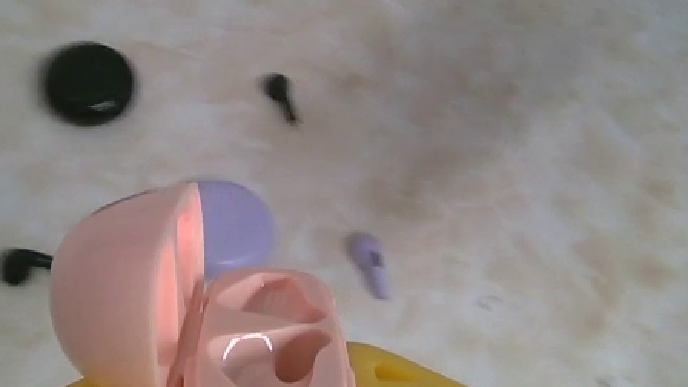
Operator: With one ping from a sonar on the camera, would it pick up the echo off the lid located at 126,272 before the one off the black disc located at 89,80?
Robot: yes
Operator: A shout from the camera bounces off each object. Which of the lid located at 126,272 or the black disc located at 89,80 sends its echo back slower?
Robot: the black disc
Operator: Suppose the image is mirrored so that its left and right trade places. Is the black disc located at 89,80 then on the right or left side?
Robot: right
